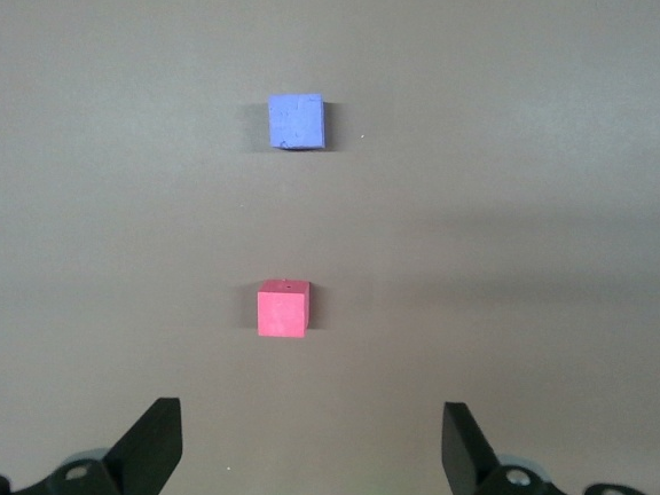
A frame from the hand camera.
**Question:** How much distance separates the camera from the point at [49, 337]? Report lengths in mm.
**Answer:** Approx. 646 millimetres.

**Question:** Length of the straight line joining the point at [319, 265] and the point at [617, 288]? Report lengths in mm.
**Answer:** Approx. 409 millimetres.

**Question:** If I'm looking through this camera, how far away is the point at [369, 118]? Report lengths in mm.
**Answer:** Approx. 570 millimetres.

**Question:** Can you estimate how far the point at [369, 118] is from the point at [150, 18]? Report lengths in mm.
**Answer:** Approx. 298 millimetres.

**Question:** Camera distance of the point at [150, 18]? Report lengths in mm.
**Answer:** Approx. 560 millimetres.

